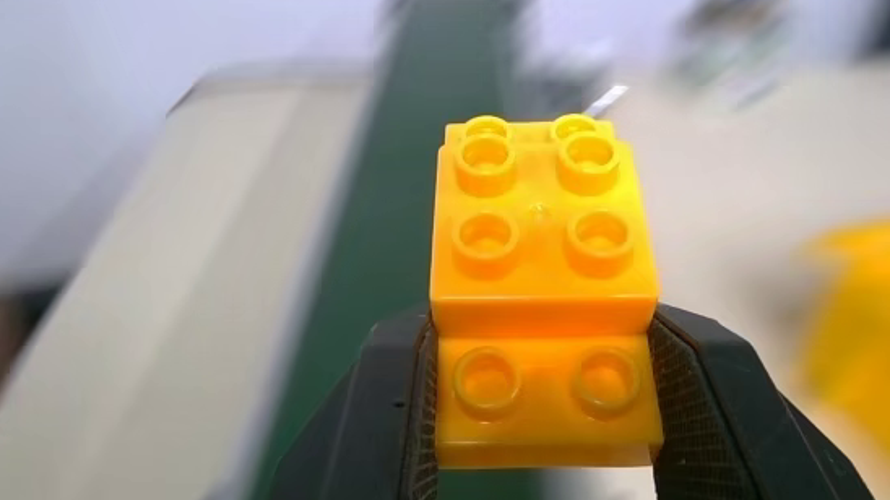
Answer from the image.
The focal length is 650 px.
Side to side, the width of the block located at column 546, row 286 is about 3.2 cm.
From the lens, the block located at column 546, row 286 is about 9.2 cm away.
